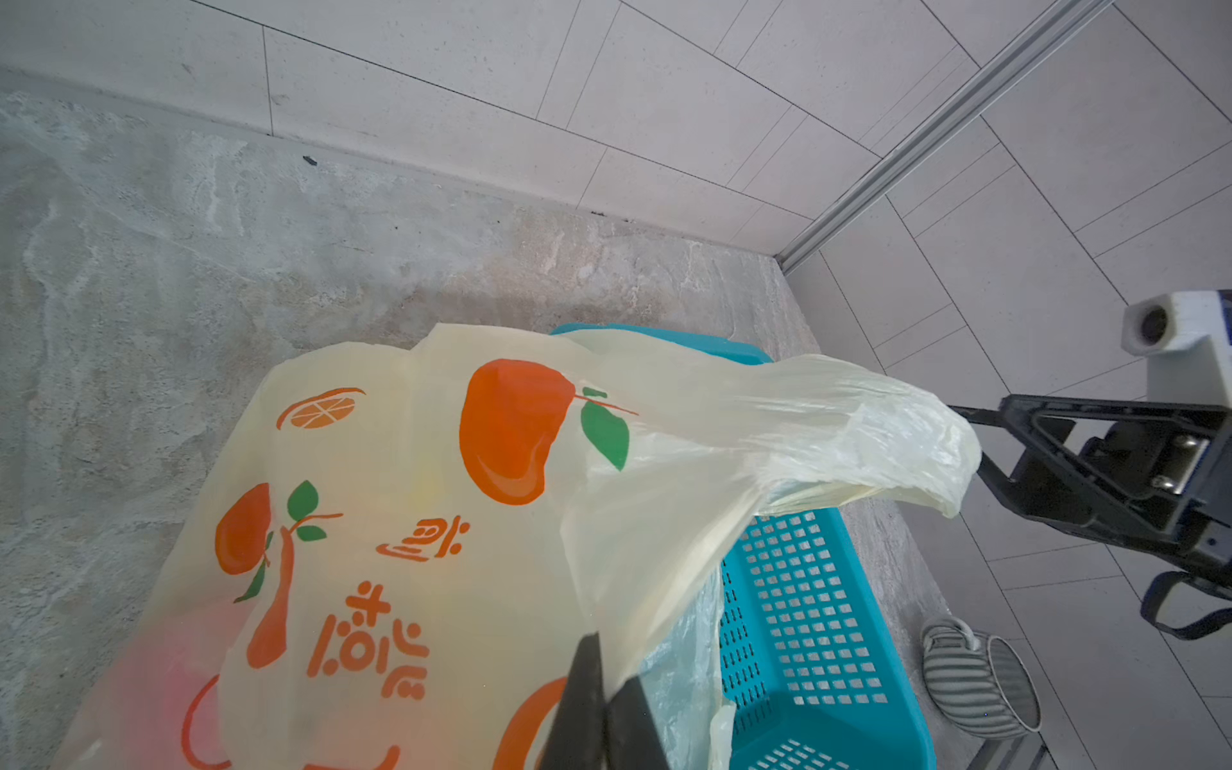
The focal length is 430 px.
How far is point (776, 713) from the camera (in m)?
0.392
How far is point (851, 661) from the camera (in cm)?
36.3
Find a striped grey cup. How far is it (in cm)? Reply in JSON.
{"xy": [980, 681], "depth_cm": 48.1}
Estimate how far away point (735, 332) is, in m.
0.614
